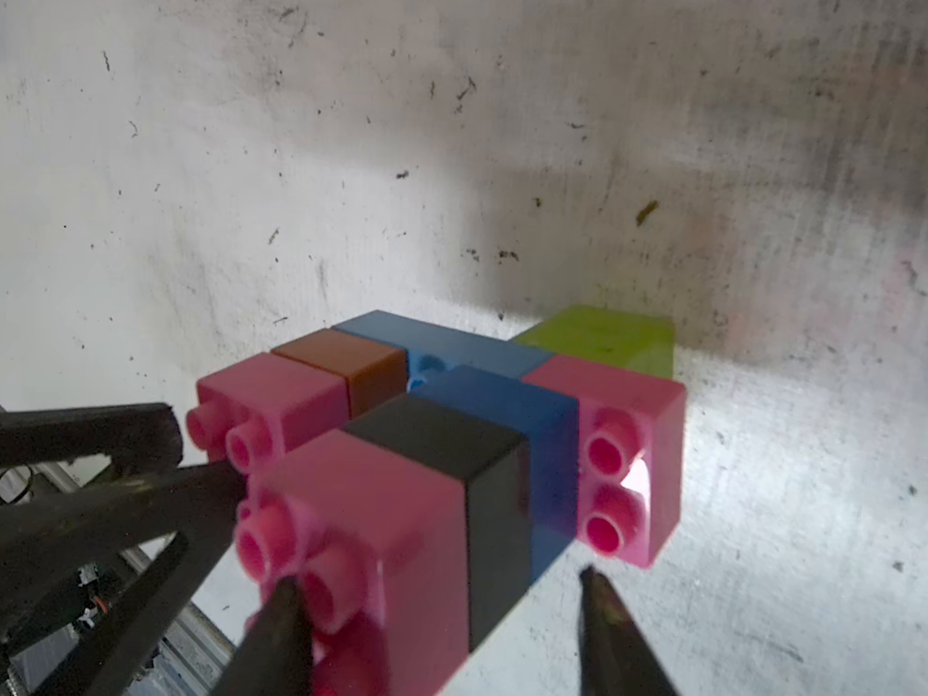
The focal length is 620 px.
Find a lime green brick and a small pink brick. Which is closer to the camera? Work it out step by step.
Lime green brick: at (596, 334), depth ~ 16.9 cm
Small pink brick: at (632, 407), depth ~ 12.6 cm
Comparison: 12.6 < 16.9
Answer: small pink brick
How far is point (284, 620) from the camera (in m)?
0.086
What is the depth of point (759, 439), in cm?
16.2
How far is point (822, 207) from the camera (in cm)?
14.4
